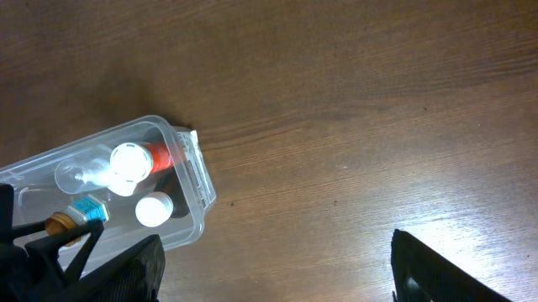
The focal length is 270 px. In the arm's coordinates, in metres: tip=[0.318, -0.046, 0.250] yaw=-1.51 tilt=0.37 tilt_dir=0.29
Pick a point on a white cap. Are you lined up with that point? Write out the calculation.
White cap: at (154, 210)
Spot straight below the gripper: (284, 162)
Gap right in the image ~ -0.118 m
Gap up in the image ~ -0.033 m
Image right, in the arm's axes = (cos(yaw), sin(yaw)) = (cos(-1.51), sin(-1.51)) = (0.061, -0.998)
Image up, in the arm's axes = (-sin(yaw), cos(yaw)) = (0.998, 0.061)
Move = gap right * image right + gap up * image up = -0.118 * (0.061, -0.998) + (-0.033) * (0.998, 0.061) = (-0.040, 0.116) m
New position = tip + move = (0.318, -0.046) + (-0.040, 0.116) = (0.278, 0.070) m
Distance to move = sqrt((-0.040)**2 + 0.116**2) = 0.123 m
Lined up (within 0.02 m)? 0.123 >= 0.02, so no
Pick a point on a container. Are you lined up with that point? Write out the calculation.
Container: at (42, 200)
Spot straight below the gripper: (284, 162)
Gap right in the image ~ -0.350 m
Gap up in the image ~ -0.062 m
Image right, in the arm's axes = (cos(yaw), sin(yaw)) = (cos(-1.51), sin(-1.51)) = (0.061, -0.998)
Image up, in the arm's axes = (-sin(yaw), cos(yaw)) = (0.998, 0.061)
Move = gap right * image right + gap up * image up = -0.350 * (0.061, -0.998) + (-0.062) * (0.998, 0.061) = (-0.083, 0.346) m
New position = tip + move = (0.318, -0.046) + (-0.083, 0.346) = (0.235, 0.300) m
Distance to move = sqrt((-0.083)**2 + 0.346**2) = 0.356 m
Lined up (within 0.02 m)? 0.356 >= 0.02, so no
